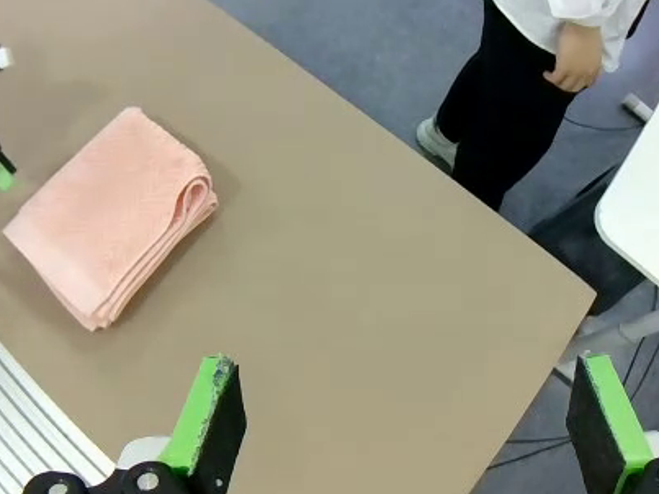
Depth reading at pixel (35, 40)? Answer in a sentence.
By my estimate, pixel (35, 40) is 875 millimeters from the camera.
What's the straight distance from the towel at (113, 215) over to the table at (352, 257)? Answer in a sentence.
A straight line from the towel at (113, 215) to the table at (352, 257) would be 322 millimeters long.
How far from pixel (35, 40) is pixel (54, 192)? Answer in a sentence.
A straight line from pixel (54, 192) to pixel (35, 40) would be 334 millimeters long.
Between pixel (543, 409) and pixel (282, 457), what's the distance? Answer in a sentence.
distance from pixel (543, 409) to pixel (282, 457) is roughly 1174 millimeters
please estimate depth for the towel at (113, 215)
Answer in a sentence.
Measured from the camera, the towel at (113, 215) is 738 millimeters away.
